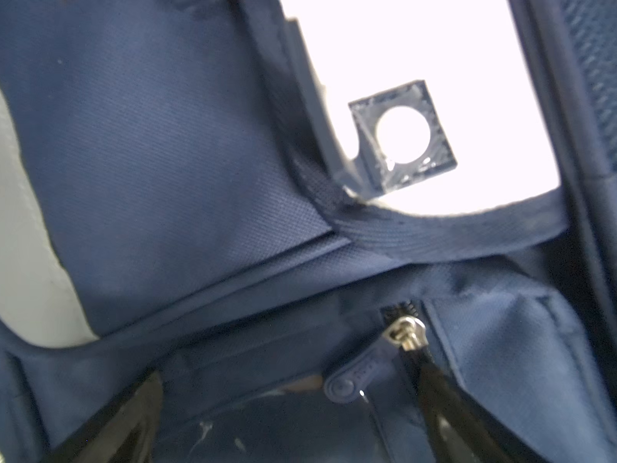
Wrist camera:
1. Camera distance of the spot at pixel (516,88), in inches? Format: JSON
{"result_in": 2.7}
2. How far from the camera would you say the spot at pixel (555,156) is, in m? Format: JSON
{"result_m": 0.071}
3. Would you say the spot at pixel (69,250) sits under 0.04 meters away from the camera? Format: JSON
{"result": false}
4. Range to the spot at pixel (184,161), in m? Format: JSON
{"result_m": 0.081}
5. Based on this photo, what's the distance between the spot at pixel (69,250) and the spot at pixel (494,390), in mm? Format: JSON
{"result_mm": 158}
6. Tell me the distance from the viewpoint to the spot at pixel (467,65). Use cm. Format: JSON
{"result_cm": 6.8}
